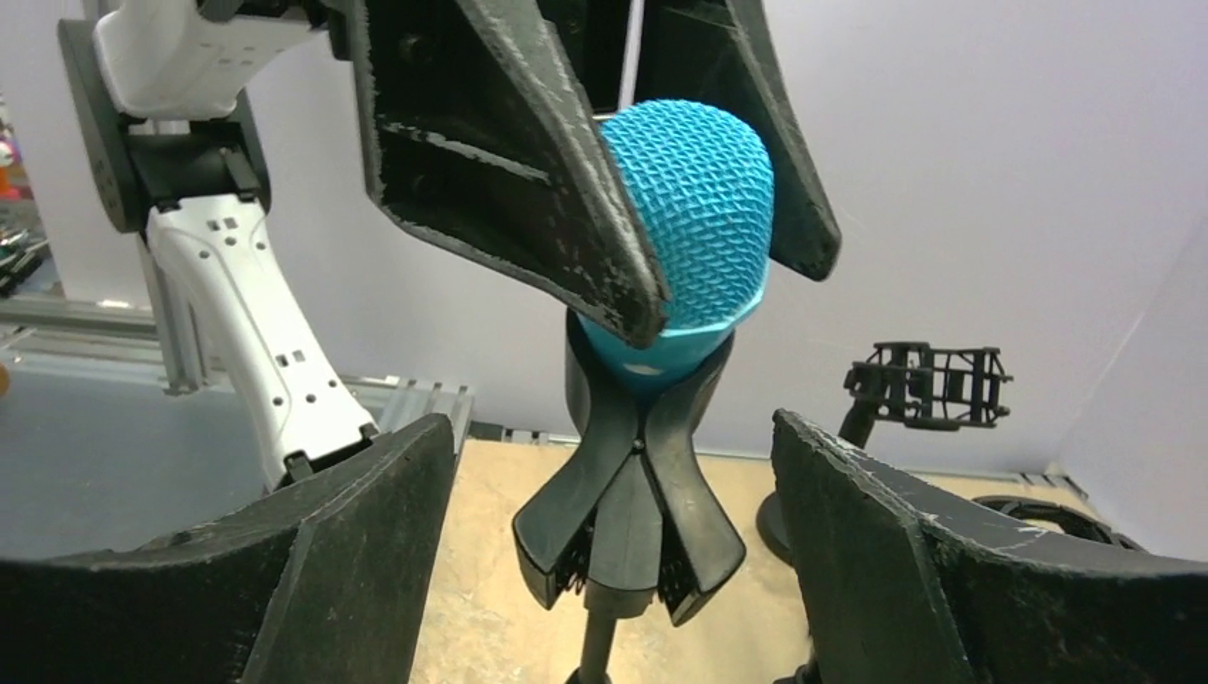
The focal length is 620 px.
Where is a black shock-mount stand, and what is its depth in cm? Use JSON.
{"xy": [627, 535], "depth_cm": 13.4}
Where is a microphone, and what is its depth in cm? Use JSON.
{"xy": [690, 156], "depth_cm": 12.0}
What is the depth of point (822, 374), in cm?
71.5
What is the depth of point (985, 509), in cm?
8.5
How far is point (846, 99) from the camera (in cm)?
57.5
